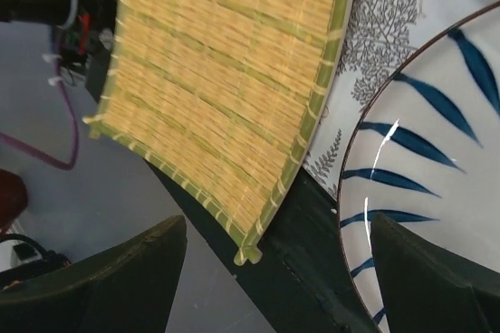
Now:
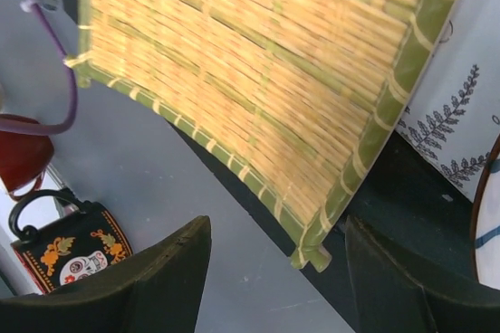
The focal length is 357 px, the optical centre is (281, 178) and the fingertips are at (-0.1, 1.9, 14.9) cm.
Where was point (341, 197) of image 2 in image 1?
[270, 208]
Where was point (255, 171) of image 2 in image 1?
[215, 200]
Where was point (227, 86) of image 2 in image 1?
[203, 141]
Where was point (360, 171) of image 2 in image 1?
[282, 191]
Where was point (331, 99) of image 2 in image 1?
[267, 147]
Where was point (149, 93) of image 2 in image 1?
[144, 146]
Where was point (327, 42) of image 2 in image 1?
[266, 115]
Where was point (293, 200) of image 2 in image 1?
[240, 216]
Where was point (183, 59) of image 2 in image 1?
[175, 123]
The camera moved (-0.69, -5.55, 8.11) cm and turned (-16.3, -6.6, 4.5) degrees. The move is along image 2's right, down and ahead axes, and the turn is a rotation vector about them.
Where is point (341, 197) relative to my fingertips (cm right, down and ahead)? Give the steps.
In image 1: (270, 208)
Lens distortion: small
Corrected for the turn = (270, 208) rotated by (16.3, 6.6, -4.5) degrees = (310, 104)
Disparity in y = 104 - 197 = -93 px
Pixels from centre = 104 - 178 = -74 px
Depth = (focal length × move down - pixels from centre × move ahead) / disparity = (357 × (-5.55) - (-74) × 8.11) / (-93) = (-1981.35 - (-600.14)) / (-93) = -1381.21 / (-93) = 14.9 cm
Right of the camera = (x - centre x) × depth / focal length = (341 - 281) × 14.9 / 357 = 2.5 cm
Down from the camera = (y - centre y) × depth / focal length = (197 - 178) × 14.9 / 357 = 0.8 cm
Offset = (right, down, depth) - fingertips = (2.5, 0.8, 14.9) - (-0.1, 1.9, 14.9) = (2.6, -1.1, 0.0) cm
Between the fingers? maybe
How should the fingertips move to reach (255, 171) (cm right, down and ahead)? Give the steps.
In image 1: (215, 200)
Lens distortion: small
Corrected for the turn = (215, 200) rotated by (16.3, 6.6, -4.5) degrees = (254, 101)
Disparity in y = 101 - 171 = -70 px
Pixels from centre = 101 - 178 = -77 px
Depth = (focal length × move down - pixels from centre × move ahead) / disparity = (357 × (-5.55) - (-77) × 8.11) / (-70) = (-1981.35 - (-624.47)) / (-70) = -1356.88 / (-70) = 19.4 cm
Right of the camera = (x - centre x) × depth / focal length = (255 - 281) × 19.4 / 357 = -1.4 cm
Down from the camera = (y - centre y) × depth / focal length = (171 - 178) × 19.4 / 357 = -0.4 cm
Offset = (right, down, depth) - fingertips = (-1.4, -0.4, 19.4) - (-0.1, 1.9, 14.9) = (-1.3, -2.3, 4.5) cm
Between the fingers? no
